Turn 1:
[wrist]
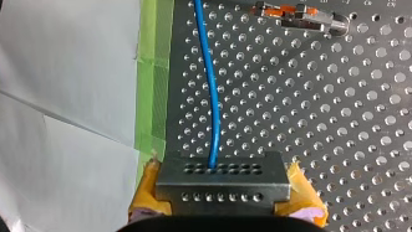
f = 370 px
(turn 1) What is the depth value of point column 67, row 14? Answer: 546 millimeters or so.
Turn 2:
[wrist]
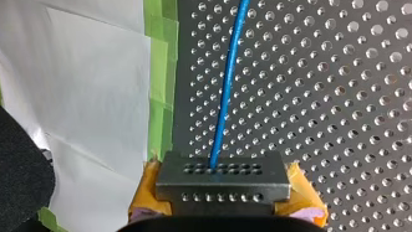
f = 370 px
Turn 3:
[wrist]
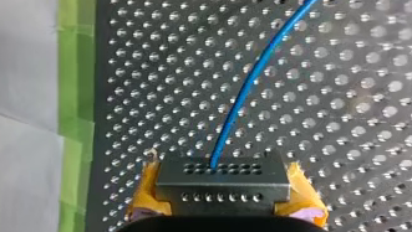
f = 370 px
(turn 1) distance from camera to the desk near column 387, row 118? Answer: 347 millimeters, roughly.
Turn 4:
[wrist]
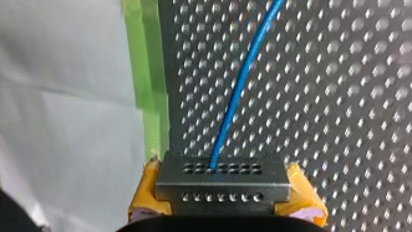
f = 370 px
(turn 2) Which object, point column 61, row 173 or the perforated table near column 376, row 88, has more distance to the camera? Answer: Point column 61, row 173.
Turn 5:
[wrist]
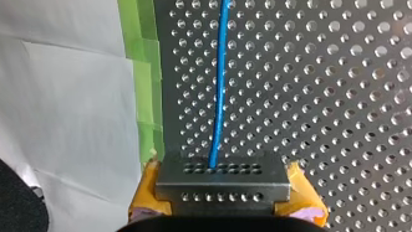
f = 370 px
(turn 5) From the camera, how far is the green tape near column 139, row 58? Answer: Around 452 millimeters.
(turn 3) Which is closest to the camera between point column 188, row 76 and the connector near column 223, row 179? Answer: It's the connector near column 223, row 179.
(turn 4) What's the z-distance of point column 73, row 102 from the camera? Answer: Roughly 549 millimeters from the viewpoint.
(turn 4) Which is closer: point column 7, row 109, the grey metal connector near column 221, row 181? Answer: The grey metal connector near column 221, row 181.
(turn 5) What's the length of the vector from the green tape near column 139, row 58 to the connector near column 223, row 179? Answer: About 359 millimeters.
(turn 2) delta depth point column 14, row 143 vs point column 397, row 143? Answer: It's 371 millimeters farther away.
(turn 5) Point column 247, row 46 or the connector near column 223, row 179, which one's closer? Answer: The connector near column 223, row 179 sits closer.
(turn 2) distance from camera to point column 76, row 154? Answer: I'd say 682 millimeters.
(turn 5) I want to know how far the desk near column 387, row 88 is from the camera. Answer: Its depth is about 328 millimeters.
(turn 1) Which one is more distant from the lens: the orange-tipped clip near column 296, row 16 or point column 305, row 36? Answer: Point column 305, row 36 is more distant.
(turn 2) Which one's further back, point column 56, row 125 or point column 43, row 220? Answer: My answer is point column 43, row 220.
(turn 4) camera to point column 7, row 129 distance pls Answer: Its depth is about 672 millimeters.
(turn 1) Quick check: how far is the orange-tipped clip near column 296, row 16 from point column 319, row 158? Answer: 209 millimeters or so.
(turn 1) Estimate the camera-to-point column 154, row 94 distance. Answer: Point column 154, row 94 sits about 482 millimeters away.
